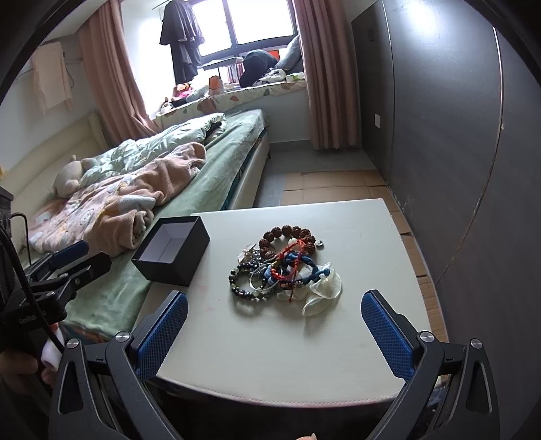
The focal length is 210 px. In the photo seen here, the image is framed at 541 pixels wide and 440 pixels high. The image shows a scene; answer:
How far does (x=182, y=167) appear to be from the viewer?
0.600 metres

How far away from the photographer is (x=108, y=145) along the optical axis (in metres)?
1.687

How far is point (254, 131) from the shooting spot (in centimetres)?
117.5

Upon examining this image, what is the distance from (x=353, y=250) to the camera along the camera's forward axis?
0.312 metres

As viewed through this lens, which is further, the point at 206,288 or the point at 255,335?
the point at 206,288

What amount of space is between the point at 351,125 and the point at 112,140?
2.457m

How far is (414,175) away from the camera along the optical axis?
78.5 cm

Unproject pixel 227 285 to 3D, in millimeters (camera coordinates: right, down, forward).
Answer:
(-71, 80, 309)

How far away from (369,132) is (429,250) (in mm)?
1075

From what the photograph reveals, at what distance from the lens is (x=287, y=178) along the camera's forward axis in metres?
1.419

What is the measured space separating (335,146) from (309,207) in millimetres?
1402

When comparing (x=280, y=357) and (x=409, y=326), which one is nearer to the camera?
(x=409, y=326)

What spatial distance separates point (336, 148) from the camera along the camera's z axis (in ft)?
5.170

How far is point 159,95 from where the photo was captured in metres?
1.730

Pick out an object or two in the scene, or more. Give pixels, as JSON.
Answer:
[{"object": "box", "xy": [172, 252]}]

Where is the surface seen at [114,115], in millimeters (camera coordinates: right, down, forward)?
(-1664, -1224, 1430)

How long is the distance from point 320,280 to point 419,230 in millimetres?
803

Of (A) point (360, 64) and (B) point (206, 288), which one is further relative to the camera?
(A) point (360, 64)
